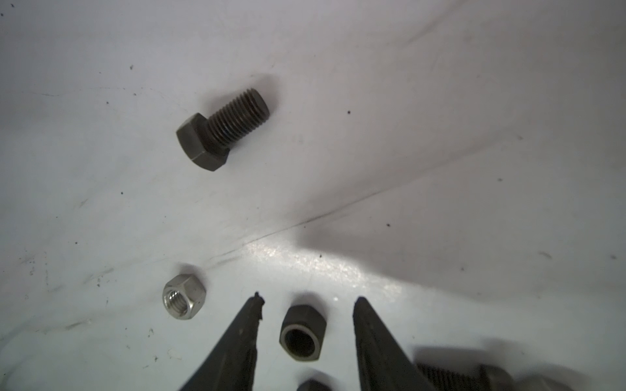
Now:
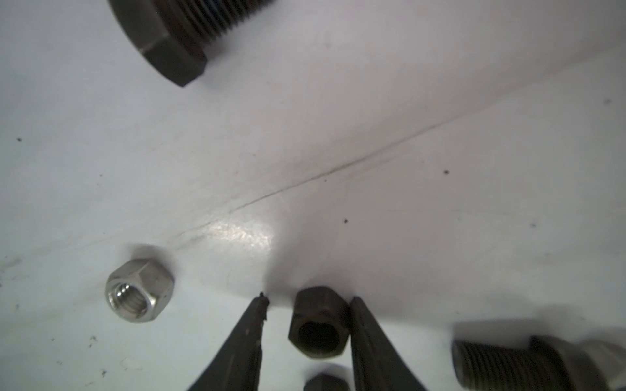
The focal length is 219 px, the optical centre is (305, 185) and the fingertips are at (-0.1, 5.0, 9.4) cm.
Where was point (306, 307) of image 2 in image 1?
[292, 318]
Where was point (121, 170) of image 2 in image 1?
[177, 214]
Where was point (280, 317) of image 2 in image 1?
[273, 323]
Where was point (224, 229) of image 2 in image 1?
[239, 257]
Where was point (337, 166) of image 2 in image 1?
[312, 217]
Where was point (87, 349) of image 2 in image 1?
[147, 338]
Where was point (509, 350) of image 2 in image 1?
[461, 377]
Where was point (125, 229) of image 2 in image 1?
[177, 253]
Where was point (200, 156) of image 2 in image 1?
[224, 208]
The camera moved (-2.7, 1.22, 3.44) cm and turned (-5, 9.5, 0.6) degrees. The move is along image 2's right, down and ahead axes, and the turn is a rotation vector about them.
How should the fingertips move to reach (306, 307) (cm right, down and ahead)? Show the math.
Match in image 1: (292, 318)
Lens distortion: small
Without the rotation = (292, 318) rotated by (5, -9.5, -0.6) degrees = (258, 296)
Disparity in x = 258 − 306 = -48 px
Pixels from centre = 258 − 305 = -47 px
Depth = (focal length × move right − pixels from centre × move ahead) / disparity = (219 × (-2.7) − (-47) × 3.44) / (-48) = (-591.3 − (-161.68)) / (-48) = -429.62 / (-48) = 9.0 cm
Right of the camera ≈ 0.0 cm
Down from the camera ≈ 4.7 cm
From the fingertips = (right, down, depth) − fingertips = (0.0, 4.7, 9.0) − (-0.1, 5.0, 9.4) = (0.1, -0.3, -0.4) cm
Would closing now pinch that exact spot? yes
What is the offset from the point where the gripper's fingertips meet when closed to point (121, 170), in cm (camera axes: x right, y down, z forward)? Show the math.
Match in image 1: (177, 214)
Lens distortion: small, but non-square pixels can throw off triangulation
Depth ≈ 9.0 cm
Right of the camera = (x − centre x) × depth / focal length = (121 − 305) × 9.0 / 219 = -7.6 cm
Down from the camera = (y − centre y) × depth / focal length = (170 − 185) × 9.0 / 219 = -0.6 cm
From the fingertips = (right, down, depth) − fingertips = (-7.6, -0.6, 9.0) − (-0.1, 5.0, 9.4) = (-7.5, -5.6, -0.4) cm
Would closing now pinch that exact spot? no
